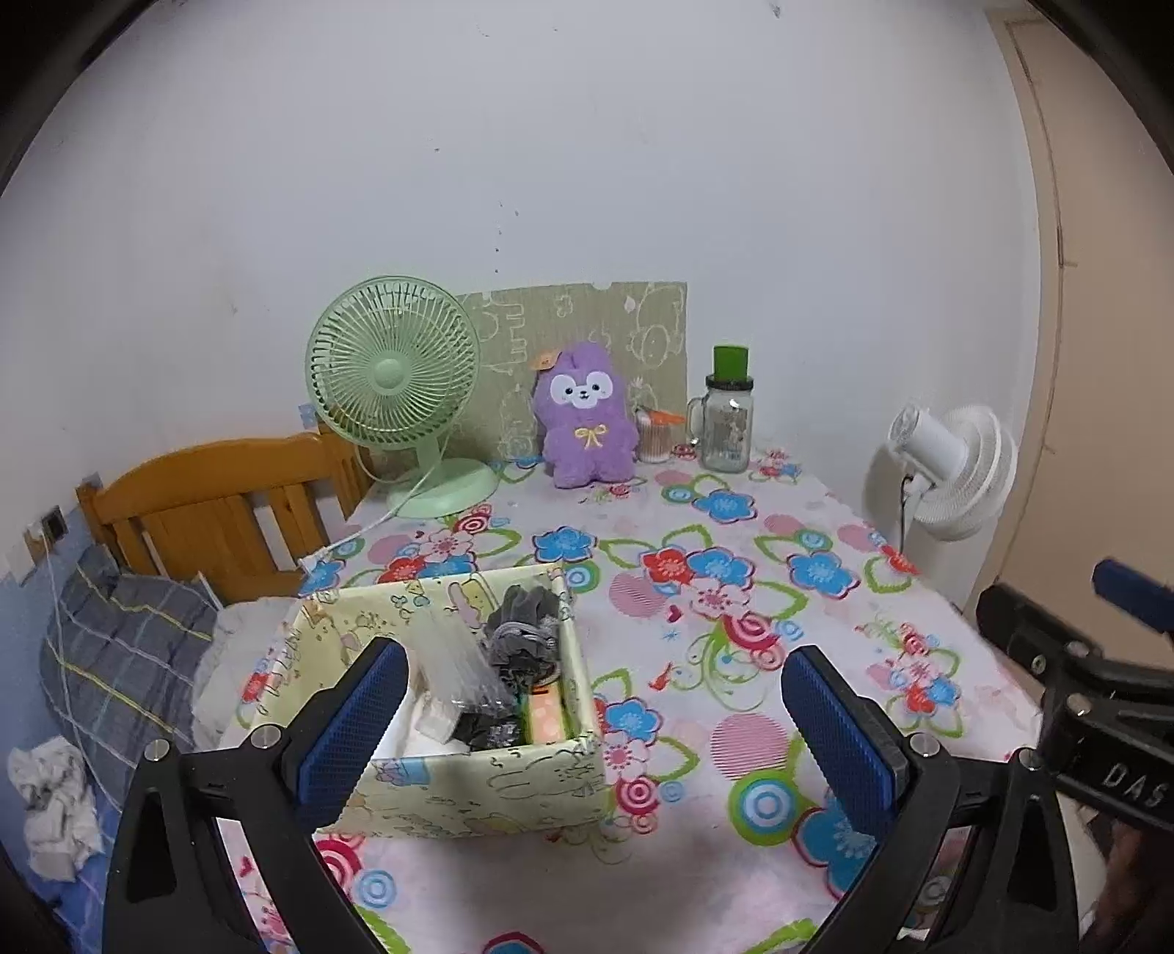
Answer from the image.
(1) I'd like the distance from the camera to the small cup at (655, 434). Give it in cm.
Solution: About 68.8 cm
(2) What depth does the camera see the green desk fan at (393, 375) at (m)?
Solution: About 0.456 m
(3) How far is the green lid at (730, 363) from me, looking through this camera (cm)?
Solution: About 59.8 cm
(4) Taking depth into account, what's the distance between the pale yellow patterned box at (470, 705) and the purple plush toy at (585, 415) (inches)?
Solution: About 18.2 in
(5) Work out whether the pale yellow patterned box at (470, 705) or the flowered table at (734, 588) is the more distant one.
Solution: The flowered table
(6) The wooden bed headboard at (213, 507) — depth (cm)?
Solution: About 68.1 cm
